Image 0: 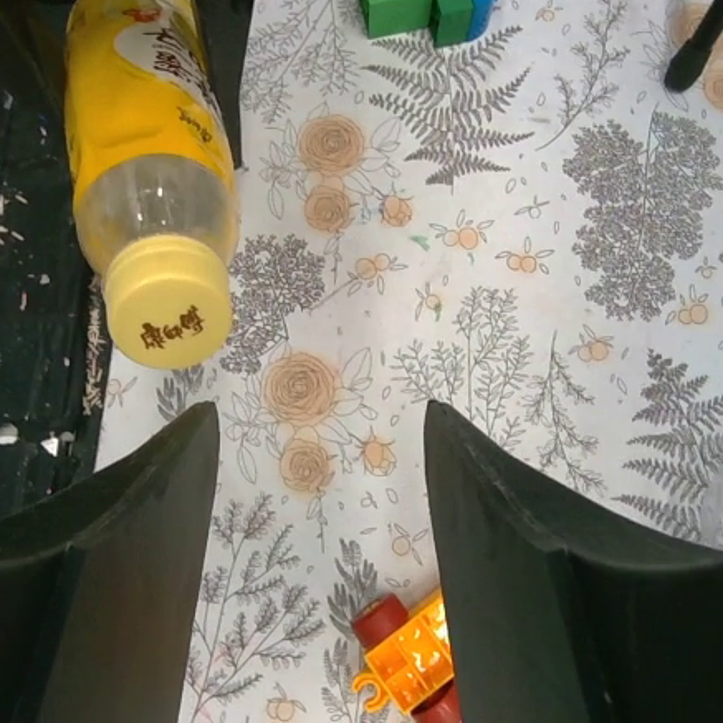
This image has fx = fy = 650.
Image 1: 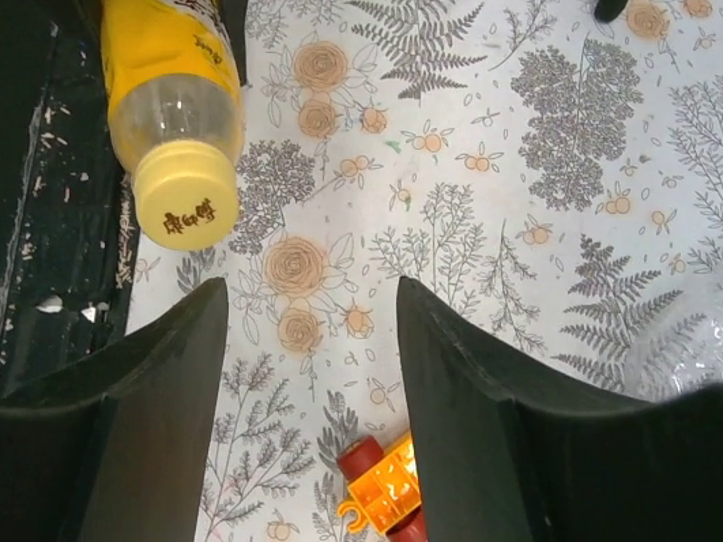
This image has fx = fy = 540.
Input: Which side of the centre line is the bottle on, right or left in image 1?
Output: left
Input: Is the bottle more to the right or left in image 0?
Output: left
